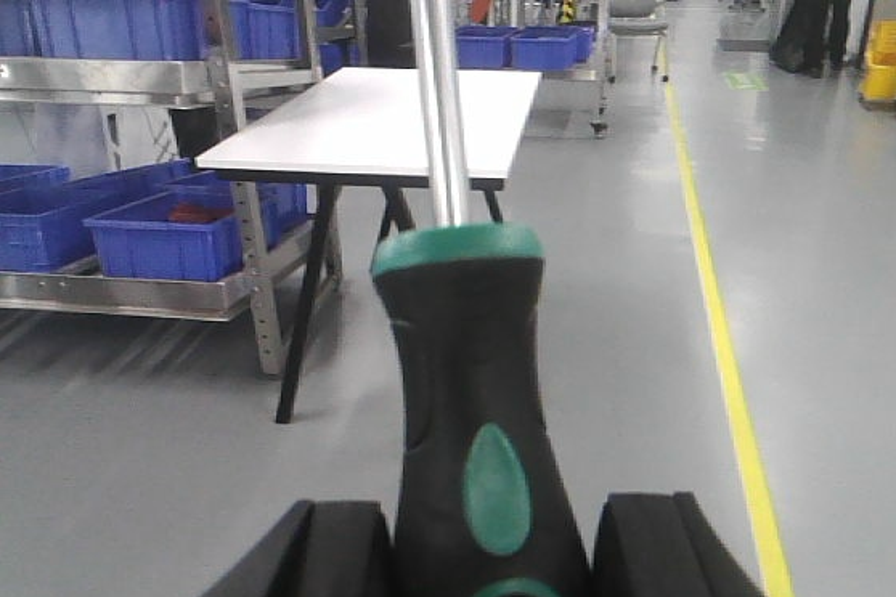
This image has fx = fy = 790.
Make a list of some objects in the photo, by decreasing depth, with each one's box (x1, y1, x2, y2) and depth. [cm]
1. blue plastic crate: [66, 160, 193, 205], 241.9 cm
2. blue plastic crate: [85, 191, 242, 281], 194.2 cm

